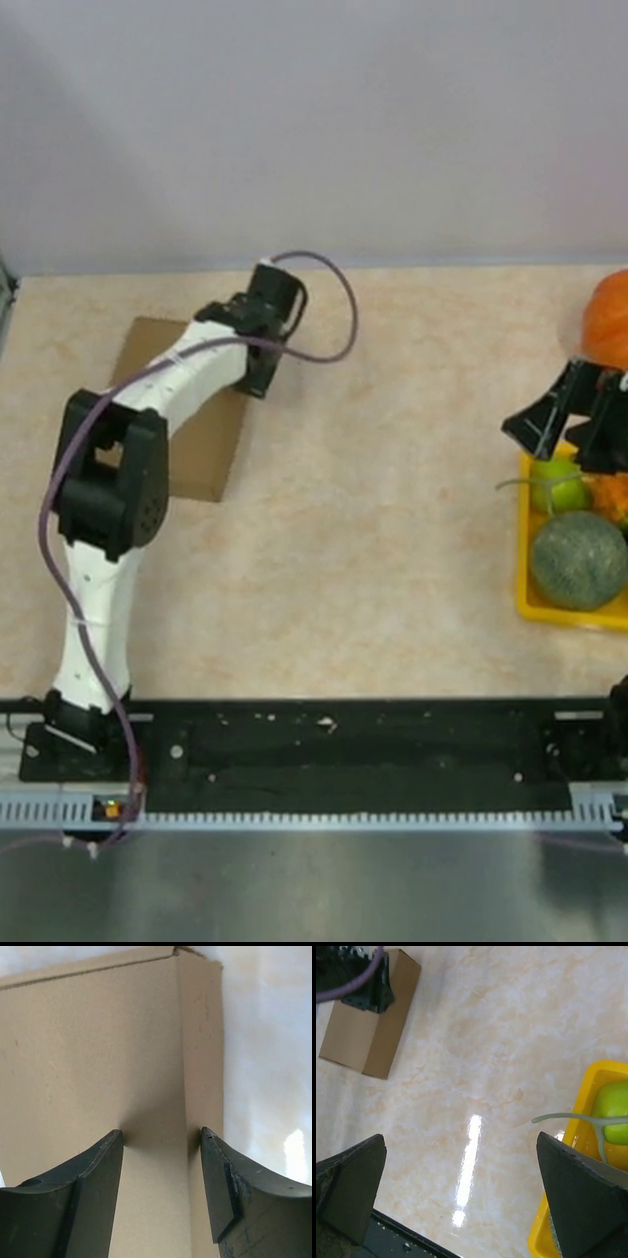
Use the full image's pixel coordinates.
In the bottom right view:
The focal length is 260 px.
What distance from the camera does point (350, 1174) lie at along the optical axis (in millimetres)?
100

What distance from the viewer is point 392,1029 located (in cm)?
53.3

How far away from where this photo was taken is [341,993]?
1.145 ft

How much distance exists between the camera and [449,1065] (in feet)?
1.568

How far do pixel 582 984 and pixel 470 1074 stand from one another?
0.723ft

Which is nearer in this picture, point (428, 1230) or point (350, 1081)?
point (428, 1230)

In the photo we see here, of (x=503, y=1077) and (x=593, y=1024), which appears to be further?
(x=503, y=1077)

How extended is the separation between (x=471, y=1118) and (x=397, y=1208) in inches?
9.41

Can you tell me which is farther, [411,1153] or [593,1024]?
[411,1153]

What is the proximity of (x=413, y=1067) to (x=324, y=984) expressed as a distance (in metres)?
0.223

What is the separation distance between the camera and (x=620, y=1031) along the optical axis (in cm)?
34.2

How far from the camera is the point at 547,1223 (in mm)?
304

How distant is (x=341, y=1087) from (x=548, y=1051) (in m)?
0.516

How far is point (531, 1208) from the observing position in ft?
1.205

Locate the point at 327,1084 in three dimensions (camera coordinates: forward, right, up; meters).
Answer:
(0.673, -0.386, 0.046)

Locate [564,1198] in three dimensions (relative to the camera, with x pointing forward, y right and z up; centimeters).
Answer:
(11.0, 4.0, -4.2)

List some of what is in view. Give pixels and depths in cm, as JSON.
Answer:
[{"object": "green apple", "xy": [627, 1112], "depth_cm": 26.5}]

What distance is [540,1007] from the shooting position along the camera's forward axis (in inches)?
15.87
